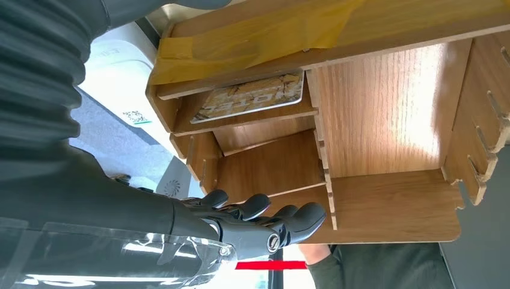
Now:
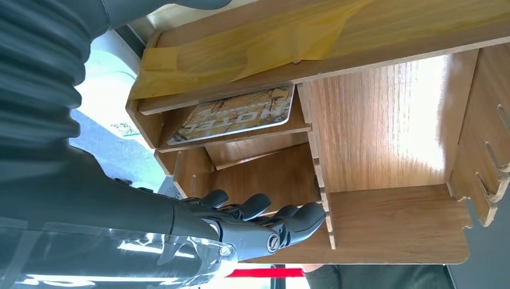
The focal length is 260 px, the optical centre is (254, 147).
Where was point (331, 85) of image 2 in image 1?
[336, 72]
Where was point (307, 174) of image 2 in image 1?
[311, 159]
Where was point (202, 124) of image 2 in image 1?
[221, 105]
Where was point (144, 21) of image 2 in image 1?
[159, 13]
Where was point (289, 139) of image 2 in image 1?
[294, 126]
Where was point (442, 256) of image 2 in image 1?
[435, 235]
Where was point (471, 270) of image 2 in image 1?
[462, 251]
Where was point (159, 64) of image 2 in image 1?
[175, 53]
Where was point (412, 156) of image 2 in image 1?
[409, 142]
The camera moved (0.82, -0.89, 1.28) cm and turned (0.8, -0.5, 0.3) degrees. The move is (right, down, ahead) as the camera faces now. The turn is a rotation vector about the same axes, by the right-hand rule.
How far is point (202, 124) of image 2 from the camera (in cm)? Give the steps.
Match in image 1: (221, 105)
Lens distortion: small
Without the rotation = (221, 105) rotated by (-0.8, 0.5, -0.3) degrees = (223, 109)
Shift in x = 223 − 202 = 21 px
Pixels from centre = 223 − 254 = -31 px
Depth = (focal length × move right − pixels from centre × move ahead) / shift = (260 × 0.82 − (-31) × 1.28) / 21 = (213.2 − (-39.68)) / 21 = 252.88 / 21 = 12.0 cm
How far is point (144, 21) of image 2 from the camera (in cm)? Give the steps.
Match in image 1: (159, 13)
Lens distortion: small
Without the rotation = (159, 13) rotated by (-0.8, 0.5, -0.3) degrees = (162, 18)
Shift in x = 162 − 144 = 18 px
Pixels from centre = 162 − 254 = -92 px
Depth = (focal length × move right − pixels from centre × move ahead) / shift = (260 × 0.82 − (-92) × 1.28) / 18 = (213.2 − (-117.76)) / 18 = 330.96 / 18 = 18.4 cm
